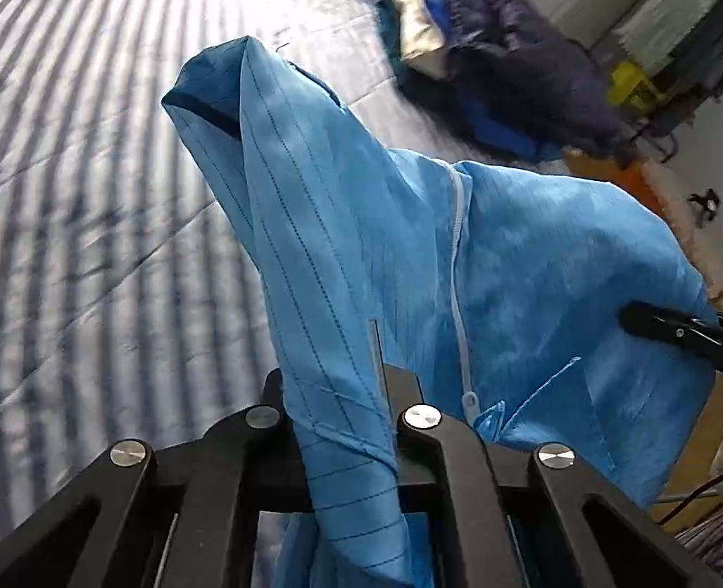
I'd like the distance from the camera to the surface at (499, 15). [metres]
0.408m
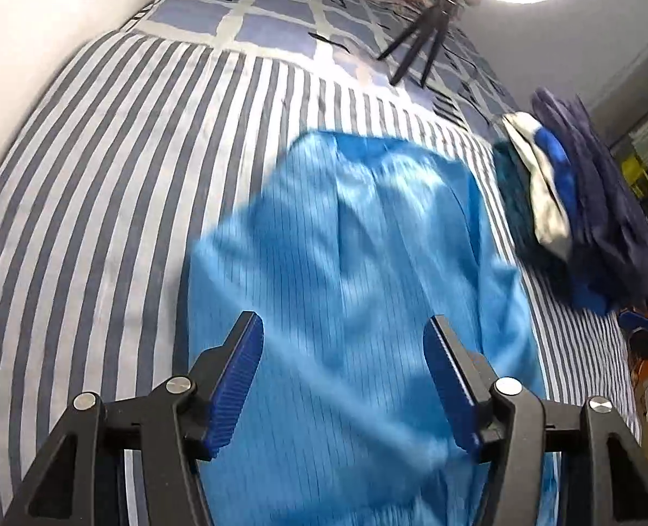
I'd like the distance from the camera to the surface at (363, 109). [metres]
0.403m
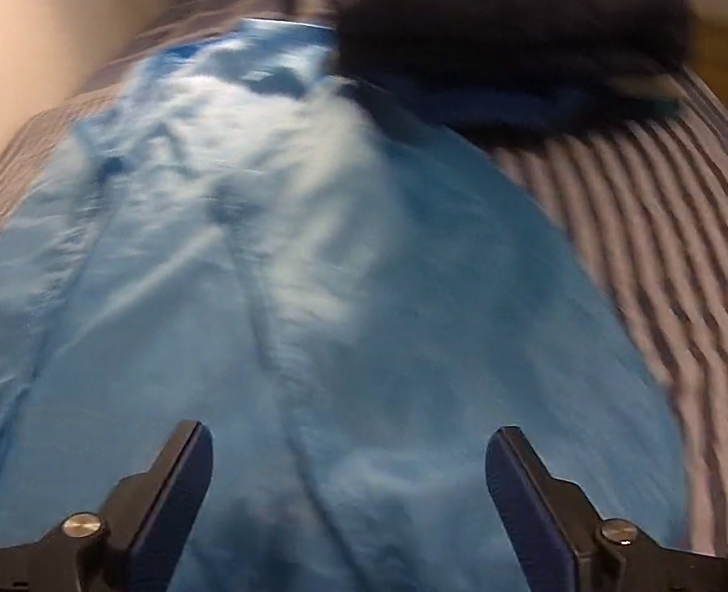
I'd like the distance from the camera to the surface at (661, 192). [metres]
0.328m
